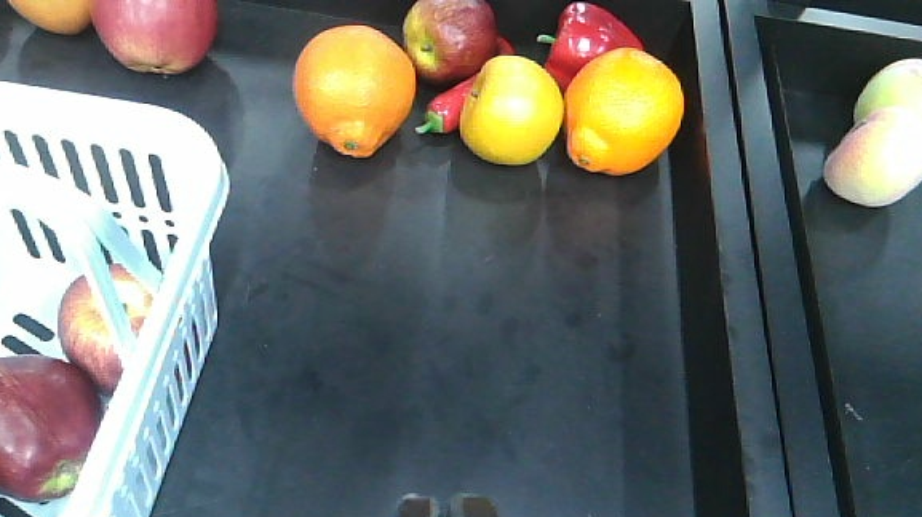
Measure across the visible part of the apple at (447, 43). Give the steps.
True span ≈ 7.5 cm
Endpoints: (405, 43), (496, 43)
Span in the image = 496 - 405 = 91 px
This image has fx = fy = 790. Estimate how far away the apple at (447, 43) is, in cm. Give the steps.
Depth = focal length * true span / span in the image = 790 * 7.5 / 91 = 65.1 cm
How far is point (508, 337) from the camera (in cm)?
56.2
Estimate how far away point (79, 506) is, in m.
0.322
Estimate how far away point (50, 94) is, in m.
0.428
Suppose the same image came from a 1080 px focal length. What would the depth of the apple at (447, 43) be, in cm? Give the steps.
Depth = focal length * true span / span in the image = 1080 * 7.5 / 91 = 89.0 cm
